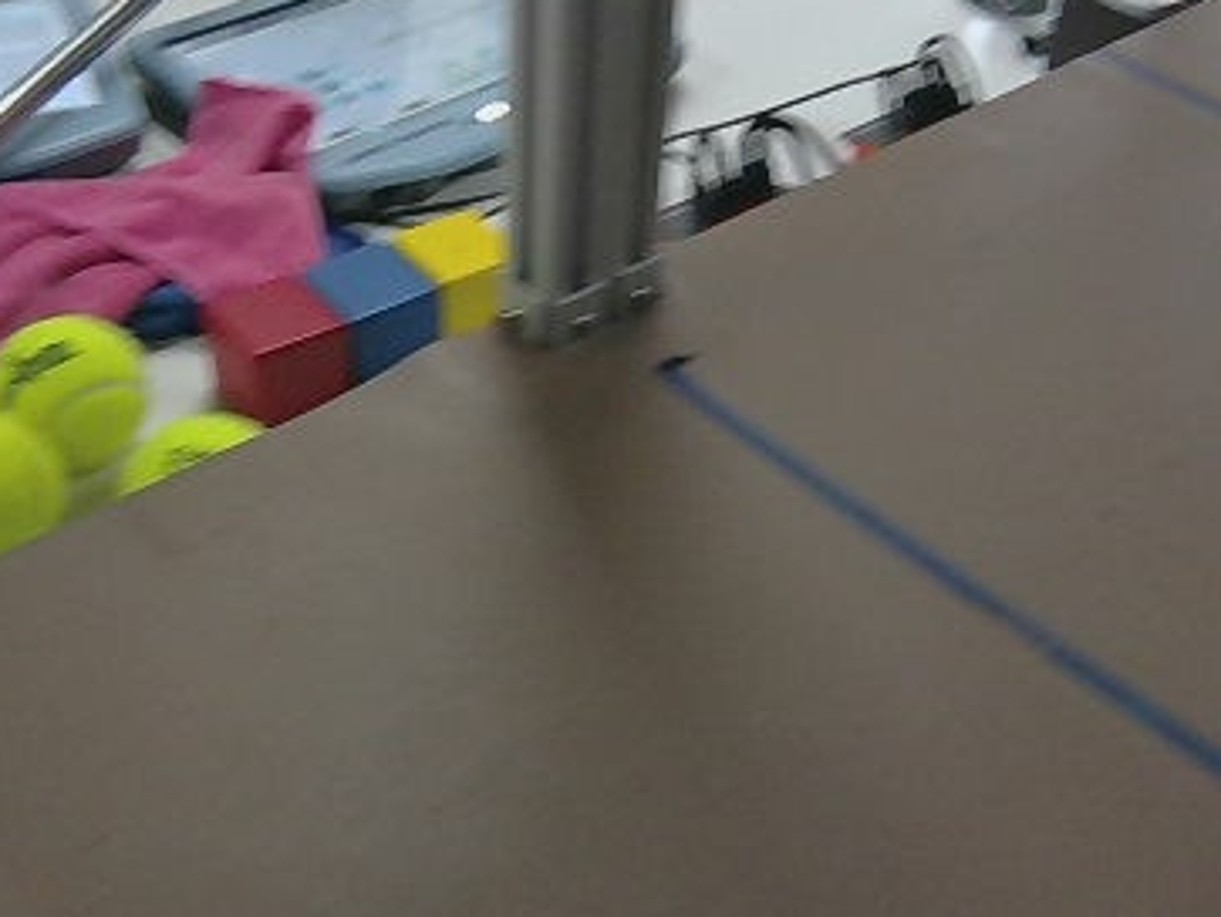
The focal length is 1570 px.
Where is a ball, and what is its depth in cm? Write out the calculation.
Location: (62, 375)
Edges: (13, 334), (134, 431)
Span in the image = √((134 - 13)² + (431 - 334)²) = 155 px
Actual span ≈ 6.4 cm
Depth = focal length · actual span / span in the image = 1570 · 6.4 / 155 = 64.8 cm
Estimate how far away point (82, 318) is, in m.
0.675
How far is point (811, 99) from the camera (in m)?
0.919
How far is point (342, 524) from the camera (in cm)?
53.3
